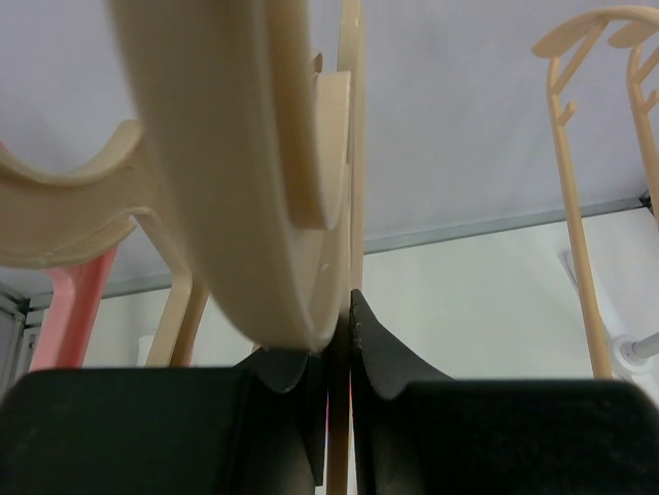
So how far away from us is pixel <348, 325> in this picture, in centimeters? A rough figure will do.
The camera sees pixel <348, 325> at a depth of 11 centimeters.
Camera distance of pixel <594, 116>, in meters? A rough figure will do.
Pixel <594, 116> is at a depth of 0.58 meters.
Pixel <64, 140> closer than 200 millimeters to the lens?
No
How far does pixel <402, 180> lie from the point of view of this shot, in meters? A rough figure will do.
The range from the camera to pixel <402, 180> is 0.61 meters.
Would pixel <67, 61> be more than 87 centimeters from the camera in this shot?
No
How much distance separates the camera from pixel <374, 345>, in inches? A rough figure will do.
The camera is separated from pixel <374, 345> by 4 inches.
